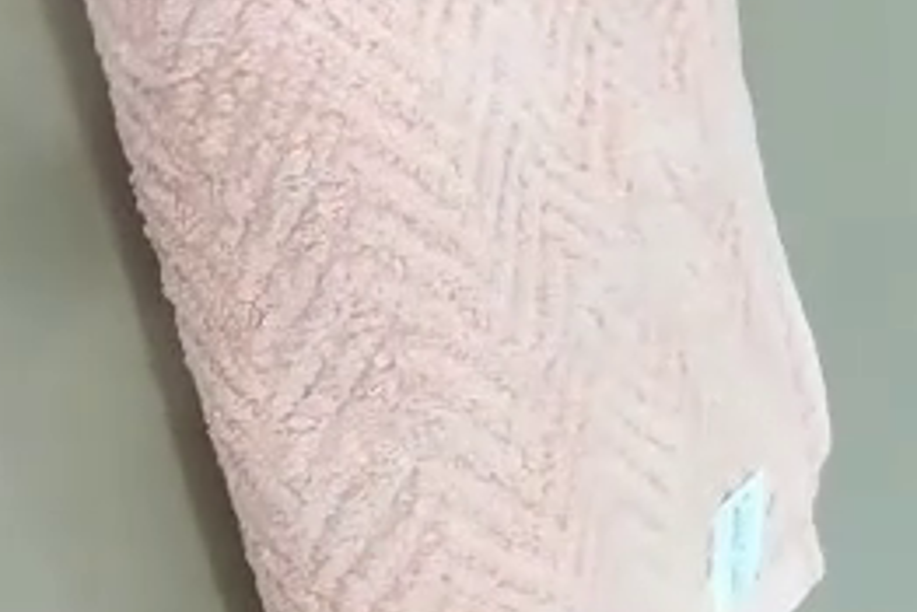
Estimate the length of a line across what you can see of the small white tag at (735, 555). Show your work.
Physical size ≈ 3.5 cm
Endpoints: (730, 611), (743, 482)
Size in pixels = √((743 - 730)² + (611 - 482)²) = 130 px
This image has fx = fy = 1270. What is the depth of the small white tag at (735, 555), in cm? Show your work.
Distance from the camera = focal length · physical size / size in pixels = 1270 · 3.5 / 130 = 34.2 cm
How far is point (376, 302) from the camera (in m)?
0.24
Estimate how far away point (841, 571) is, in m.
0.48
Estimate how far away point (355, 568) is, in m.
0.25
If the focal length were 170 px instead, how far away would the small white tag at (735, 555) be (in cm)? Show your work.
Distance from the camera = focal length · physical size / size in pixels = 170 · 3.5 / 130 = 4.6 cm
